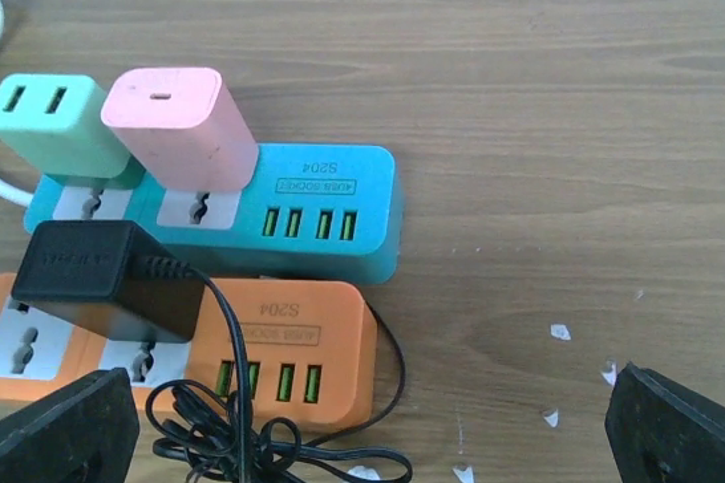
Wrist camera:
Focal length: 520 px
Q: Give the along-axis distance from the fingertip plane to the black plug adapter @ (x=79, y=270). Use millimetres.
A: 56 millimetres
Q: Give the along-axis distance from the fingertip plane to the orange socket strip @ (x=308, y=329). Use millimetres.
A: 73 millimetres
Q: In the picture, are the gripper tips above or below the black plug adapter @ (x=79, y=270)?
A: Below
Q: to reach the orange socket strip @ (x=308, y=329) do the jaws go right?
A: No
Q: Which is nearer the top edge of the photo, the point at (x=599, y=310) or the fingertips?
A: The point at (x=599, y=310)
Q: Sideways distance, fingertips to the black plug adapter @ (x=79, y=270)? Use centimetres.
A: Left 8.4 centimetres
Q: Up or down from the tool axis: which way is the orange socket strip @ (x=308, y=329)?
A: Down
